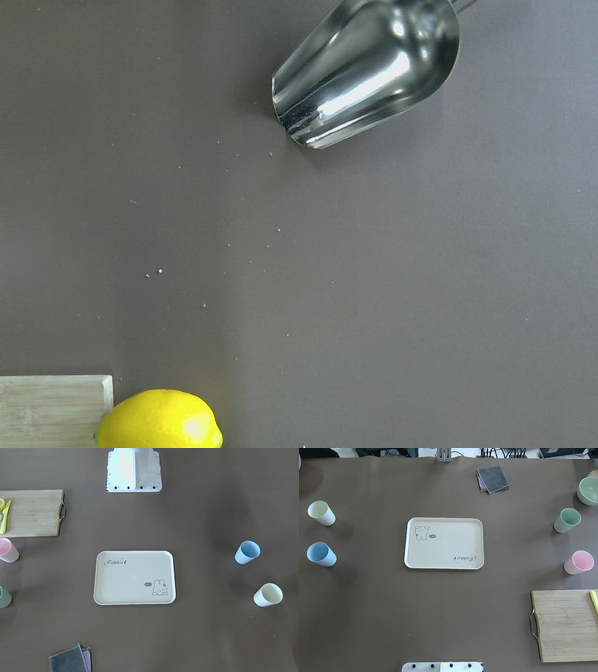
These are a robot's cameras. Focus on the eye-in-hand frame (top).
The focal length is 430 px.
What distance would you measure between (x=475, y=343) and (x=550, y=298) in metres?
0.074

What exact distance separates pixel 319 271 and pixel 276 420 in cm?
13.1

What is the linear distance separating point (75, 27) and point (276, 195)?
0.702ft

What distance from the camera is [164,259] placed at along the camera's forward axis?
1.171 ft

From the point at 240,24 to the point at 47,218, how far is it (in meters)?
0.225

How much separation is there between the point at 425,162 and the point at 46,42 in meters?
0.327

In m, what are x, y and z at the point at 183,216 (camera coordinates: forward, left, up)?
(0.357, 0.096, 0.005)

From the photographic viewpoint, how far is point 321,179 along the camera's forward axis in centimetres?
35.8

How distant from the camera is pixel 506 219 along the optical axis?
1.189ft

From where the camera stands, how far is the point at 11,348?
1.166 ft

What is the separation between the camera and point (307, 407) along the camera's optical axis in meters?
0.362

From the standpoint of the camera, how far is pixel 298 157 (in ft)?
1.174

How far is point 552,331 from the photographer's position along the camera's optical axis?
0.365 metres

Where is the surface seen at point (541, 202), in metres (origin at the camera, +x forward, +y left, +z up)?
(0.363, -0.203, 0.017)

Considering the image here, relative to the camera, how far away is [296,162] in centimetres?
35.8

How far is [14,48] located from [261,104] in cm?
20.8

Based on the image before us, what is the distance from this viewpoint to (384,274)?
0.361 metres

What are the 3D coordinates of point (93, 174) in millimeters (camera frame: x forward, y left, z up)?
(355, 169, 40)
